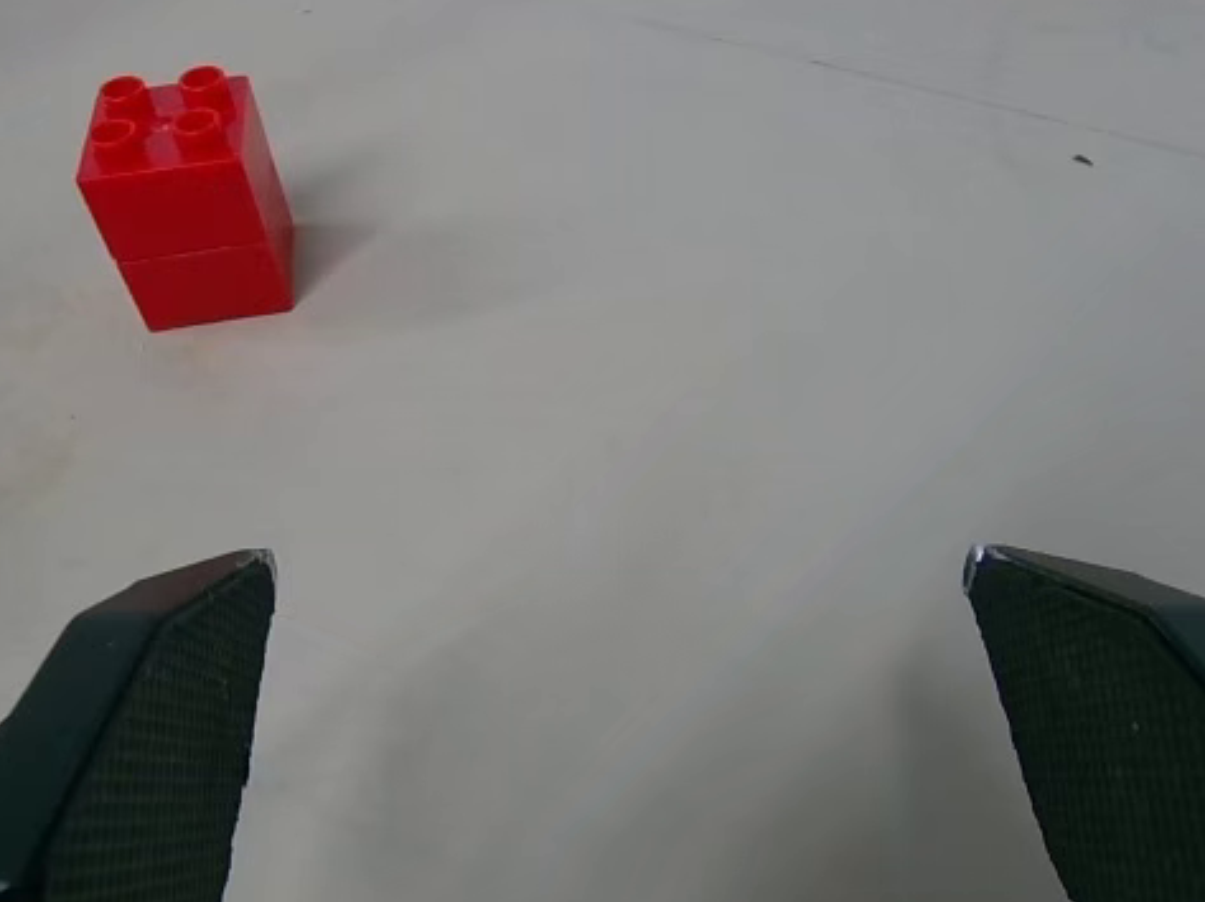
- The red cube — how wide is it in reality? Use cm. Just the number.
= 3.6
